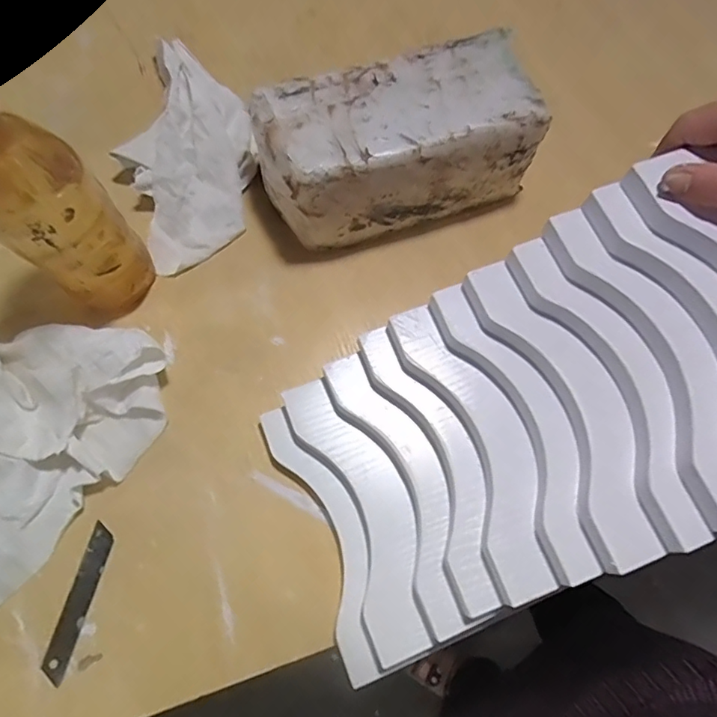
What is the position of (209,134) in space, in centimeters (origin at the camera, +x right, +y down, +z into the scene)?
(-12.7, -19.1, 44.1)

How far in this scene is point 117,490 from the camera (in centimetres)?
38.4

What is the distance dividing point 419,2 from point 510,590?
1.950 ft

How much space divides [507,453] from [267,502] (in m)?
0.18

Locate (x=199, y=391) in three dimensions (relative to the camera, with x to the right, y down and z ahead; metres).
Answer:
(-0.128, 0.026, 0.415)

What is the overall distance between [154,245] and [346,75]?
214mm

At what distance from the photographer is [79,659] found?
1.137ft

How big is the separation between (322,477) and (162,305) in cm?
20.0

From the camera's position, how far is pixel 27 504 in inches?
14.31

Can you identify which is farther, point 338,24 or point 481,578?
point 338,24

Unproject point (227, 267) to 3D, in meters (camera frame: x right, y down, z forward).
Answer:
(-0.114, -0.079, 0.447)

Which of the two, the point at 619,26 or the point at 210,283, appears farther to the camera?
the point at 619,26

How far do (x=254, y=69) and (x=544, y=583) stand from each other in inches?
20.93

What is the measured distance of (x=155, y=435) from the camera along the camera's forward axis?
399mm

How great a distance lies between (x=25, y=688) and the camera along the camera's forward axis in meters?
0.34

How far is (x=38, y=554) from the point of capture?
1.188 feet

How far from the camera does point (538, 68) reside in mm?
552

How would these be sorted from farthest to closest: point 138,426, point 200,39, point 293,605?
point 200,39
point 138,426
point 293,605

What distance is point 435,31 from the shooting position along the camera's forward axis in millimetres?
553

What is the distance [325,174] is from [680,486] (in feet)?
0.96

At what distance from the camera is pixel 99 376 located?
1.267ft

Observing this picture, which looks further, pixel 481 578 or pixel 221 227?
pixel 221 227

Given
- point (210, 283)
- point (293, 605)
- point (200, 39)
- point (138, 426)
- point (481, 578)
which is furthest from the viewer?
point (200, 39)
